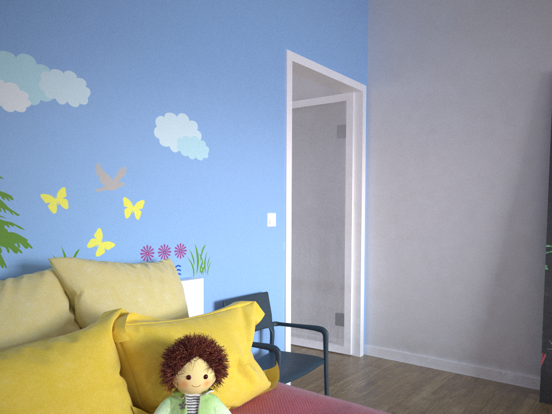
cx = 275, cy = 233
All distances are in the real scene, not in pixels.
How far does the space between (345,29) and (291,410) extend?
2834 mm

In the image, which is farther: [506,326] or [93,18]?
[506,326]

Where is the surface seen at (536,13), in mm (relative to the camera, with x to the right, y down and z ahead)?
(1650, -1390, 3022)

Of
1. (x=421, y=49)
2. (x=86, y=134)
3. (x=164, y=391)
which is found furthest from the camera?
(x=421, y=49)

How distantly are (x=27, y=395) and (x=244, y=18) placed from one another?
221 cm

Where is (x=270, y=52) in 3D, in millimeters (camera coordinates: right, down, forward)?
(-33, -1066, 2806)

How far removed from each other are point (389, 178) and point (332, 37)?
3.65ft

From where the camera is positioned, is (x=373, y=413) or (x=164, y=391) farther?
(x=373, y=413)

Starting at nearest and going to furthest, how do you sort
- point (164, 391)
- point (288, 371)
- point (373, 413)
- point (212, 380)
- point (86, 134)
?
point (212, 380) < point (164, 391) < point (373, 413) < point (86, 134) < point (288, 371)

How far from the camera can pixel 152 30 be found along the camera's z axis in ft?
7.04

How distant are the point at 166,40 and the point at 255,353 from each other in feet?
5.69

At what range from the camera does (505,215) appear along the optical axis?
125 inches

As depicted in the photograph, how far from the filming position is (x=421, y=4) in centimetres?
347

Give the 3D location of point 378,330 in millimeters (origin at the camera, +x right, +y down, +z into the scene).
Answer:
(809, 763, 3759)

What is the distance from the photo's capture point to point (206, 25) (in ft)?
7.88

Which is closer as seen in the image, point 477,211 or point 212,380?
point 212,380

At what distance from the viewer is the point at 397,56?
3602 mm

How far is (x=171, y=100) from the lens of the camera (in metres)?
2.24

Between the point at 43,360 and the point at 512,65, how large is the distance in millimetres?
3196

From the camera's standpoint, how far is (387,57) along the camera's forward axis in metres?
3.65

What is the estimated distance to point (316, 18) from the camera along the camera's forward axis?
3.18 meters

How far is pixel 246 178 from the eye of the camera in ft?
8.75

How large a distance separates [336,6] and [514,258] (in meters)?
2.12
